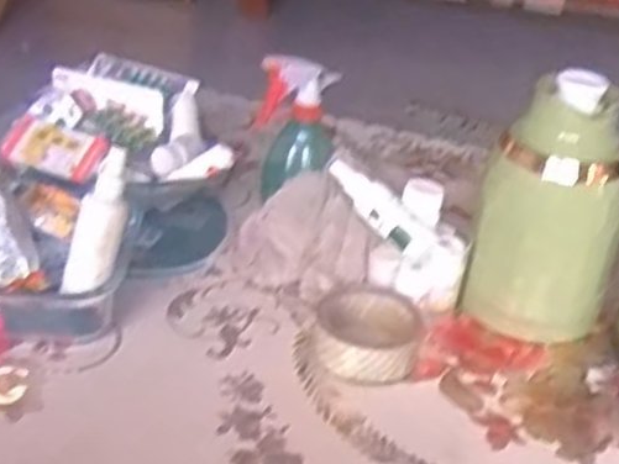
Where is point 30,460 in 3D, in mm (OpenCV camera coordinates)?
(-196, 161, 618)

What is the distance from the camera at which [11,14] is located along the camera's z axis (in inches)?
107.05

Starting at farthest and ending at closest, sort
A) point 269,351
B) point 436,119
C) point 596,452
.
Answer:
point 436,119 → point 269,351 → point 596,452

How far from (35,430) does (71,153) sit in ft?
0.97

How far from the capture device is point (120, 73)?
0.98m

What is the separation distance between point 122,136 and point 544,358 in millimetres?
470

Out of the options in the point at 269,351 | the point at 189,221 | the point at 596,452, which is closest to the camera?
the point at 596,452

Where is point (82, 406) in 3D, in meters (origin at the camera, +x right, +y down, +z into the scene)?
(-0.173, 0.133, 0.670)

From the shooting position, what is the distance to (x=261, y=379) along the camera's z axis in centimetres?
70.9

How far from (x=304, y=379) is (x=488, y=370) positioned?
161mm

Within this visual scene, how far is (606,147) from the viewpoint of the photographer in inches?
28.12

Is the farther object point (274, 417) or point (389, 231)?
point (389, 231)

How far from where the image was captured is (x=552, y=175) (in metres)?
0.73

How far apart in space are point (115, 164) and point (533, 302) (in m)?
0.39

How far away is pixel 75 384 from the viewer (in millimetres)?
693

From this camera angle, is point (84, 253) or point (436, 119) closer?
point (84, 253)

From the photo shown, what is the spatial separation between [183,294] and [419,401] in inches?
9.51

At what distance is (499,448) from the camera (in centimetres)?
66.5

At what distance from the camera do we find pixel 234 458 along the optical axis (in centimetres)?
63.8

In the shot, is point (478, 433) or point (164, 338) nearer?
point (478, 433)

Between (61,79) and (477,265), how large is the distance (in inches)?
18.65

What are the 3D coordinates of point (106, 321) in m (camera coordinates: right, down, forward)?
(-0.172, 0.076, 0.744)

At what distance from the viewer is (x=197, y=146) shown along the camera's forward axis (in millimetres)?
890
